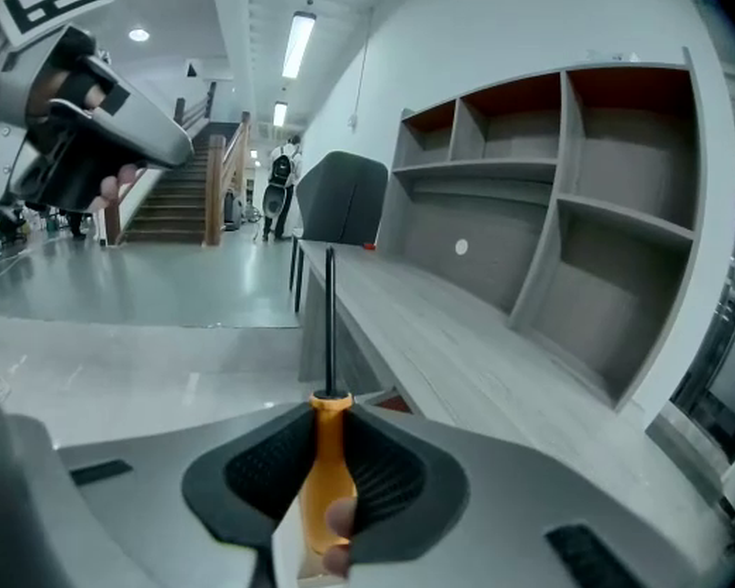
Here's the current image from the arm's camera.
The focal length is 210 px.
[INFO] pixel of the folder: not in the image
